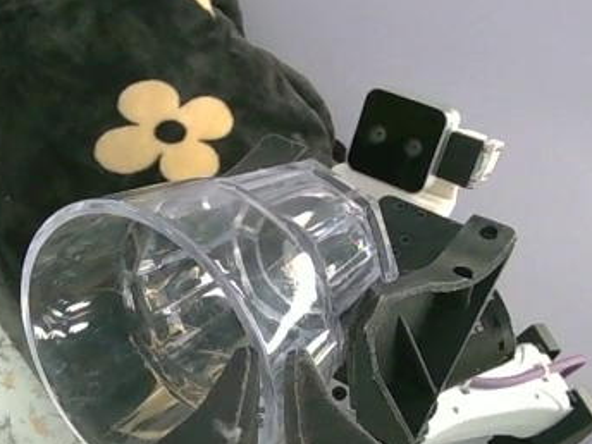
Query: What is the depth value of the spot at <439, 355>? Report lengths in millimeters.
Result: 242 mm.
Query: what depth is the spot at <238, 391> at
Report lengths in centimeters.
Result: 11.2 cm.
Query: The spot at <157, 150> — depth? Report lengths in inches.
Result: 22.6 in.
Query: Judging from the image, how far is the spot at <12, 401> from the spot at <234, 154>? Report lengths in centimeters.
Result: 28.5 cm.
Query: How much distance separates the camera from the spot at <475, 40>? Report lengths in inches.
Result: 31.7 in.
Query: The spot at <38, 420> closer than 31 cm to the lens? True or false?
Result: False.
